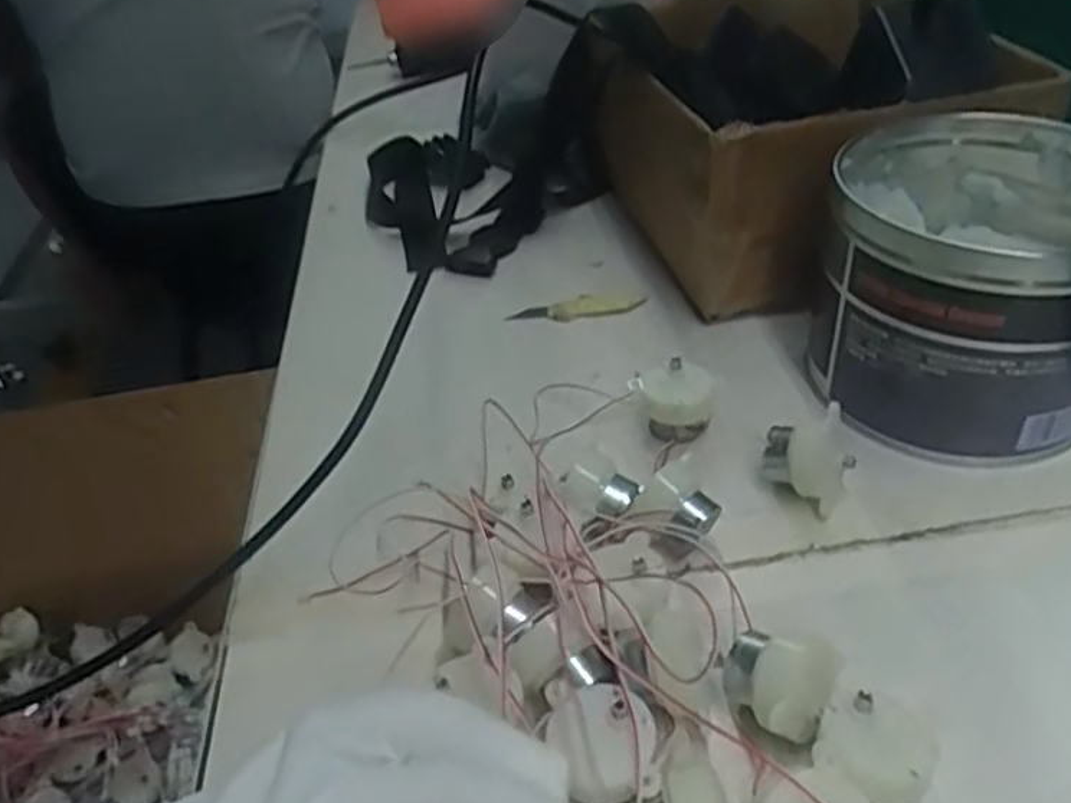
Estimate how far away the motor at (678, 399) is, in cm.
38.9
